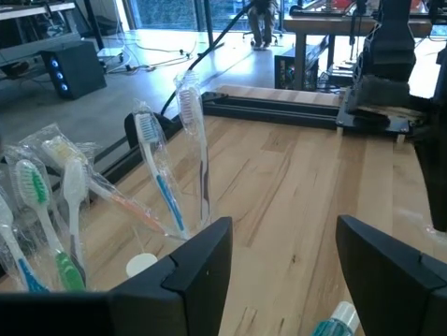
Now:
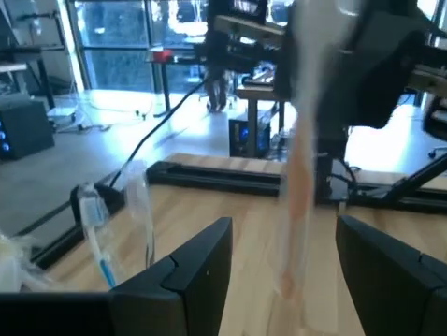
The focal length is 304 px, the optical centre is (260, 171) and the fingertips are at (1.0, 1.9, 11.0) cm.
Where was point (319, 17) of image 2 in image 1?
out of view
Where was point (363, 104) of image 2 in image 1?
out of view
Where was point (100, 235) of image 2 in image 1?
[156, 152]
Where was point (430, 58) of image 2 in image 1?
out of view
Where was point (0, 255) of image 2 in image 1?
[67, 159]
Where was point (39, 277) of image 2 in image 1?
[104, 185]
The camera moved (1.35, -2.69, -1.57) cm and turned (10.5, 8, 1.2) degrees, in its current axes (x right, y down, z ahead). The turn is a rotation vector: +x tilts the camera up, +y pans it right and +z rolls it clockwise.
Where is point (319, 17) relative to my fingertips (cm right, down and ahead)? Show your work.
Match in image 1: out of view, so can't triangulate
Depth by eye ≈ 14.8 cm
Right of the camera = (x − centre x) × depth ÷ focal length = (319 − 260) × 14.8 ÷ 304 = 2.9 cm
Down from the camera = (y − centre y) × depth ÷ focal length = (17 − 171) × 14.8 ÷ 304 = -7.5 cm
From the fingertips = (right, down, depth) − fingertips = (2.9, -7.5, 14.8) − (1.0, 1.9, 11.0) = (1.9, -9.4, 3.8) cm
Would the fingertips close on that exact spot? no
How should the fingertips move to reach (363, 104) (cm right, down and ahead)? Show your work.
Match in image 1: out of view, so can't triangulate
Depth by eye ≈ 16.4 cm
Right of the camera = (x − centre x) × depth ÷ focal length = (363 − 260) × 16.4 ÷ 304 = 5.6 cm
Down from the camera = (y − centre y) × depth ÷ focal length = (104 − 171) × 16.4 ÷ 304 = -3.6 cm
From the fingertips = (right, down, depth) − fingertips = (5.6, -3.6, 16.4) − (1.0, 1.9, 11.0) = (4.6, -5.5, 5.4) cm
Would the fingertips close on that exact spot? no
